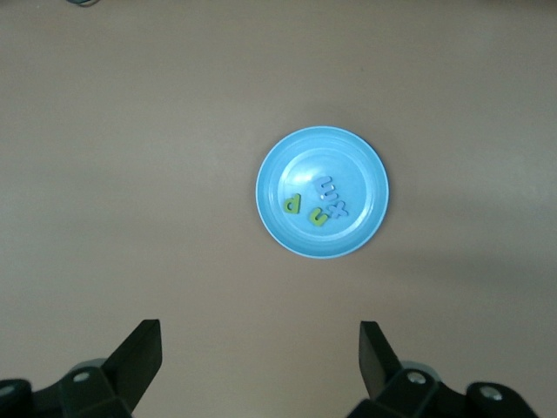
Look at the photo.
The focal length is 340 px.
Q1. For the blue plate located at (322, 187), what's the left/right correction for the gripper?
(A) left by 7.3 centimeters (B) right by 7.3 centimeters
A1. (B) right by 7.3 centimeters

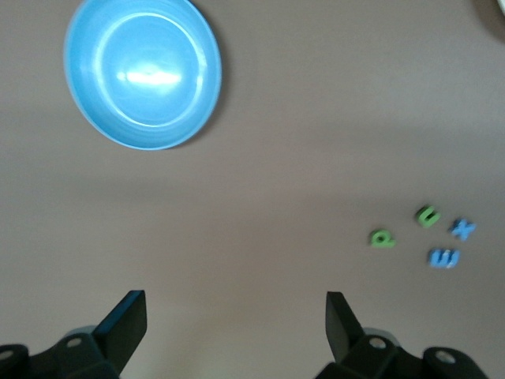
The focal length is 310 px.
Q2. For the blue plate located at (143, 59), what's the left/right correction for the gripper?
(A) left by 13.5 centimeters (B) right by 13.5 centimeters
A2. (A) left by 13.5 centimeters

